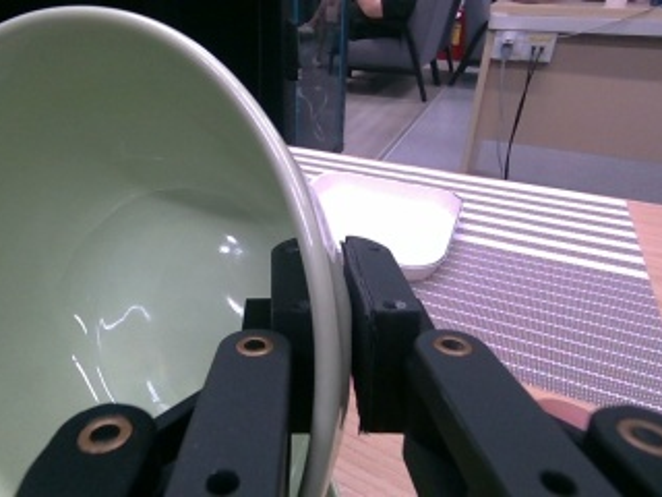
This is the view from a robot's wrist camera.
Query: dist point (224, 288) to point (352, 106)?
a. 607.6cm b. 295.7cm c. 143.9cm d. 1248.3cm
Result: b
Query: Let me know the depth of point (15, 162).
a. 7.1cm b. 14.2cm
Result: b
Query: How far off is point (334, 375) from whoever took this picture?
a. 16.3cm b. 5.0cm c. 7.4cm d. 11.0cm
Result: c
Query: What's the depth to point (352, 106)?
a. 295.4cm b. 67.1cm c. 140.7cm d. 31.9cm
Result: a
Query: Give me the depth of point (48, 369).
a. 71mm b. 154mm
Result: b
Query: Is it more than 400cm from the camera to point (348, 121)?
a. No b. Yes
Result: a
